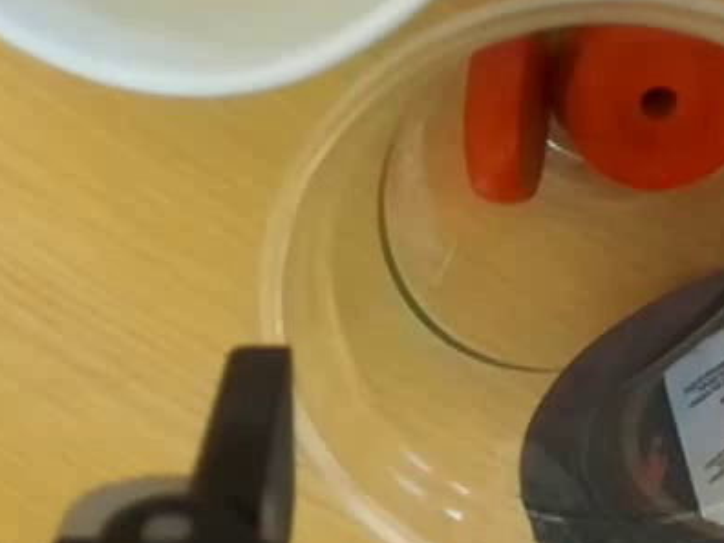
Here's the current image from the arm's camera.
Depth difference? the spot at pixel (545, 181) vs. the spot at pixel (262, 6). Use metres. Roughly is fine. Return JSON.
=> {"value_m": 0.10}
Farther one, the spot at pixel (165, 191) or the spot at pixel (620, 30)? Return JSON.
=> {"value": "spot at pixel (165, 191)"}
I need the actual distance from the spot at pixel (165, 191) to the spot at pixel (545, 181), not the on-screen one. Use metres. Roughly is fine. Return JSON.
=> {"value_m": 0.09}
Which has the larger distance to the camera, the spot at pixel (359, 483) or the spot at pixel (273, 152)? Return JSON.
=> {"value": "spot at pixel (273, 152)"}
